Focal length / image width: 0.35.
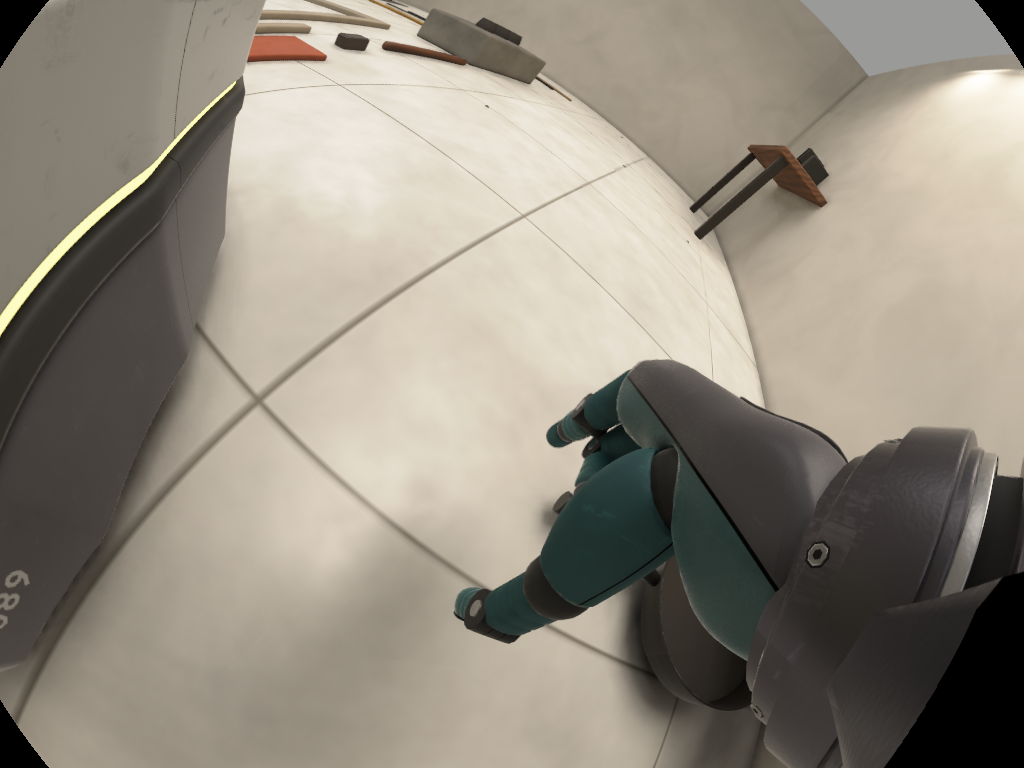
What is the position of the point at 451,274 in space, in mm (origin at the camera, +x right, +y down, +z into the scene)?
(-68, -123, 392)

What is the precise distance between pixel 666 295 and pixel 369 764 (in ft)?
2.970

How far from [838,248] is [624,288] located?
1121 millimetres

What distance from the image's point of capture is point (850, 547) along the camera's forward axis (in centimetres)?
2.7

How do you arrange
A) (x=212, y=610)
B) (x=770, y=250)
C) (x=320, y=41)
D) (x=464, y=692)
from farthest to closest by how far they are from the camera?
(x=770, y=250) > (x=320, y=41) > (x=464, y=692) > (x=212, y=610)

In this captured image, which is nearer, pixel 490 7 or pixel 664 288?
pixel 664 288

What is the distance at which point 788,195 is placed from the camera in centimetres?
156.7

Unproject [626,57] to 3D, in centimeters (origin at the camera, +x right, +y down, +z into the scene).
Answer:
(102.4, -292.1, 219.5)

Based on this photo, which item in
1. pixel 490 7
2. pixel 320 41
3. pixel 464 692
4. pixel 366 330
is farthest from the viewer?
pixel 490 7

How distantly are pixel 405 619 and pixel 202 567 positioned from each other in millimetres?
138

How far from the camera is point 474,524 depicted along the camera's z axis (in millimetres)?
265

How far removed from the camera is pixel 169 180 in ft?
0.271

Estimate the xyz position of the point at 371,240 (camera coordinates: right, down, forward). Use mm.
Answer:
(-151, -154, 349)

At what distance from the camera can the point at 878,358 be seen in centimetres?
56.4

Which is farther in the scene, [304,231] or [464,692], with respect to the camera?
[304,231]

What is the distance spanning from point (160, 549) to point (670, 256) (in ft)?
4.001

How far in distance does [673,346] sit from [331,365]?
59.4cm

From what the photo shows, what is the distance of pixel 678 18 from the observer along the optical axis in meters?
1.743

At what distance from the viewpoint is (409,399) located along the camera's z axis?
0.945ft

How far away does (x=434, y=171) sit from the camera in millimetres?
492

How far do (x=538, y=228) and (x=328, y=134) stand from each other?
0.376 meters

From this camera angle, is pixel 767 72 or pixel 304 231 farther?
pixel 767 72

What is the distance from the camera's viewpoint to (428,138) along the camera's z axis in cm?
54.6
